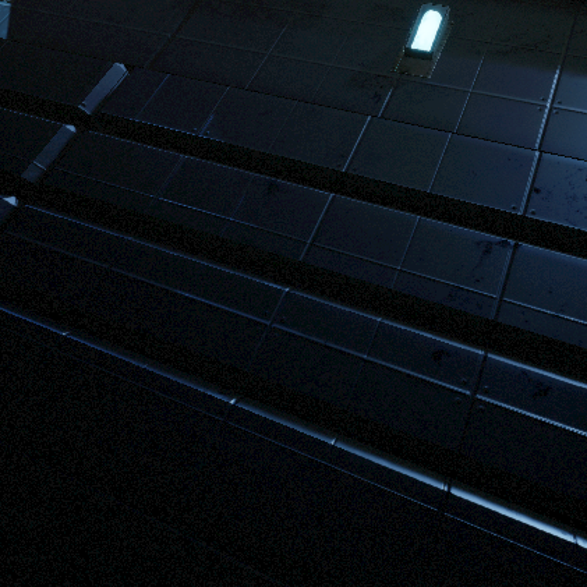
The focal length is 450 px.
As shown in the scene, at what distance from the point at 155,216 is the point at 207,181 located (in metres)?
0.54

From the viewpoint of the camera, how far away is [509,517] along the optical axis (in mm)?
2501

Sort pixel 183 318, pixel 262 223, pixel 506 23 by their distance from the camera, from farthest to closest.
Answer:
pixel 506 23 > pixel 262 223 > pixel 183 318

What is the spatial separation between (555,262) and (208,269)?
105 inches

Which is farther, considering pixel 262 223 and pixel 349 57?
pixel 349 57

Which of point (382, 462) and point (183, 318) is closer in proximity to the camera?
point (382, 462)

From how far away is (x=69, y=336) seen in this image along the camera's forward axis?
143 inches

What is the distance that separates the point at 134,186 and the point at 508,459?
3747mm

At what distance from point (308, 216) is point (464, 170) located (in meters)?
1.37

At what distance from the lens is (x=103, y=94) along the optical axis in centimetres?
498

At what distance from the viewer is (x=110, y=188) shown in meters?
4.25

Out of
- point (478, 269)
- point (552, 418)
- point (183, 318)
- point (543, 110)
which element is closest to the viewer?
point (552, 418)

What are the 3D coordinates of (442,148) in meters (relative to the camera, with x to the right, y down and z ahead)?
(1.31, -1.26, 3.77)

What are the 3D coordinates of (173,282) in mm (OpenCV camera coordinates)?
(-935, -87, 3672)

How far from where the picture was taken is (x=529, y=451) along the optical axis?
2.63 metres

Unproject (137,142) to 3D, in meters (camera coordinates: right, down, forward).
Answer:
(-1.49, -1.46, 4.53)

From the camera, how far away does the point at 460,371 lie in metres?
2.92

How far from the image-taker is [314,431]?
9.78 ft

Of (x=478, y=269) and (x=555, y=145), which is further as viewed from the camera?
(x=555, y=145)

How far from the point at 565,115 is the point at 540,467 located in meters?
3.23

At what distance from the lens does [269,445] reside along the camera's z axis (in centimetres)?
296

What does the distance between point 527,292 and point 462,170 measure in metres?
1.20

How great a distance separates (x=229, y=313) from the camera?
3.46 metres
